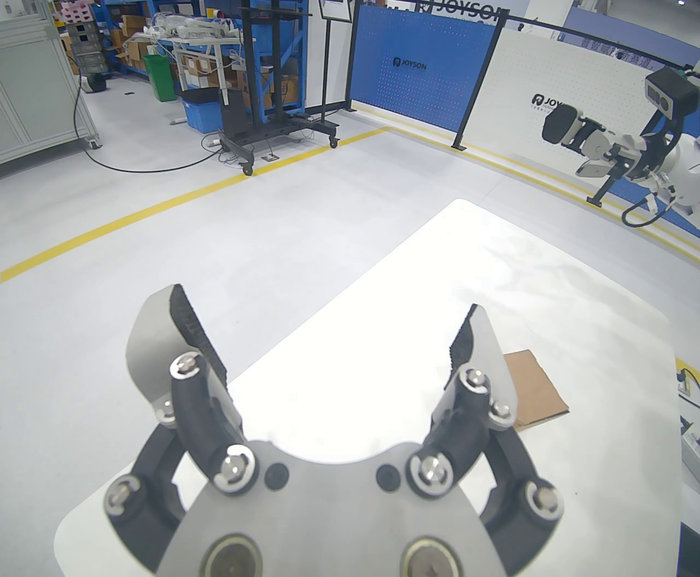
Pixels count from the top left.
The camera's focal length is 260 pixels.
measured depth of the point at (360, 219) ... 1.71m
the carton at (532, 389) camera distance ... 0.30m
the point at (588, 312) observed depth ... 0.52m
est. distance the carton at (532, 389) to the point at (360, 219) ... 1.53m
